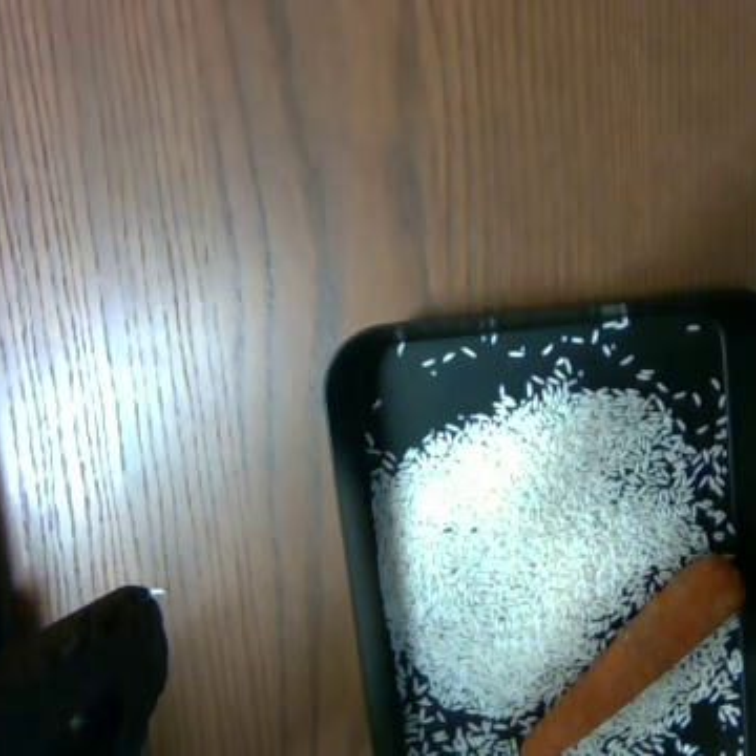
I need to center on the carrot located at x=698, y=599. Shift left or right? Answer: right
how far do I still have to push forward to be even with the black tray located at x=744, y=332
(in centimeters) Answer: ~20.8 centimeters
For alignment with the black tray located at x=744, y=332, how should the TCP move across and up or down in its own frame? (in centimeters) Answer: 11.6 centimeters to the right, 4.1 centimeters down
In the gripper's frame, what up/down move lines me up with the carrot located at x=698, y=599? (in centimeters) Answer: 14.6 centimeters down
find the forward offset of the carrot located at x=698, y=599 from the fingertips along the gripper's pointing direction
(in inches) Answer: ~6.1 inches
